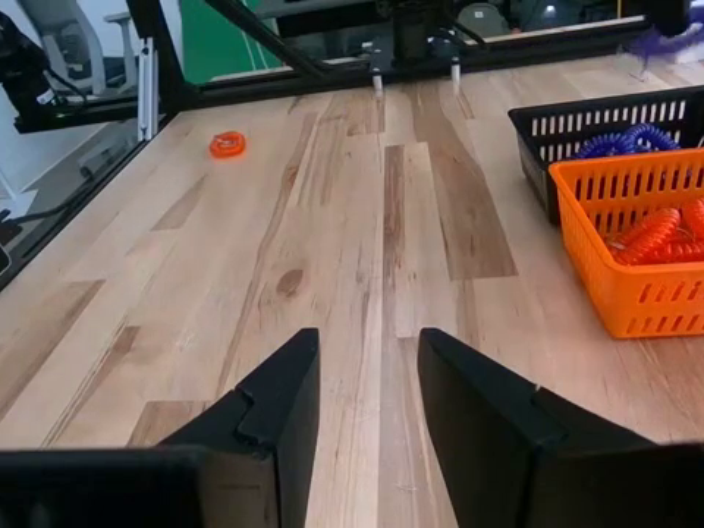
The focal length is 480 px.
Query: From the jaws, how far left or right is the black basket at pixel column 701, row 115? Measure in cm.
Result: Right: 27.3 centimeters
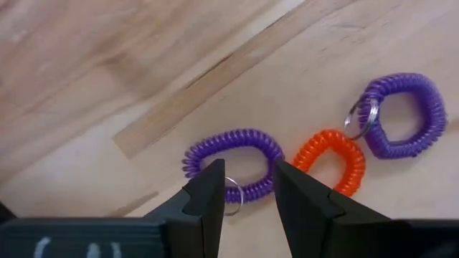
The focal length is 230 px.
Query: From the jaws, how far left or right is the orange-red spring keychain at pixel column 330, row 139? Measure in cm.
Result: Right: 4.8 centimeters
